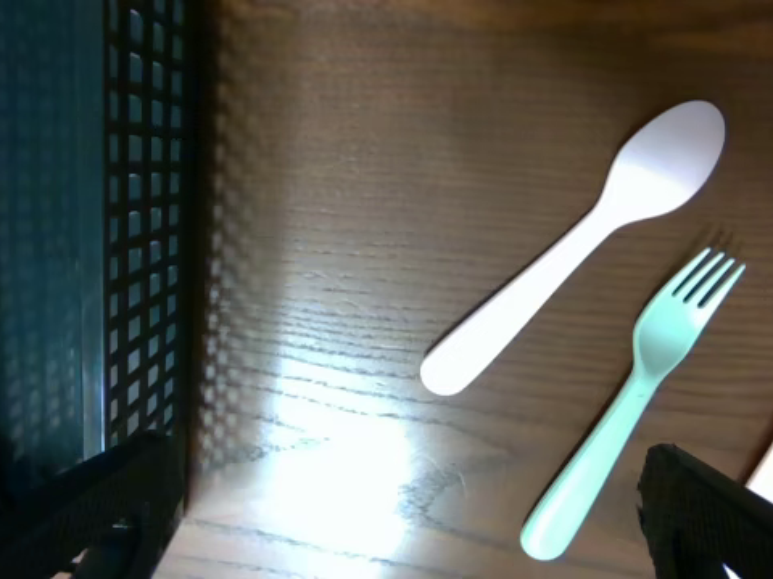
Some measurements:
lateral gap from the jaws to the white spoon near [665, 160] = Right by 10.1 cm
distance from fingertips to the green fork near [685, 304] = 17.0 cm
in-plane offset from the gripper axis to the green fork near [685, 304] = Right by 11.5 cm, then down by 2.5 cm
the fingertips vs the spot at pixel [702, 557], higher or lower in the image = Higher
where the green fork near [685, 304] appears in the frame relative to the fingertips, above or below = Above
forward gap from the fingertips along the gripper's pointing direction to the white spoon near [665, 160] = 13.5 cm
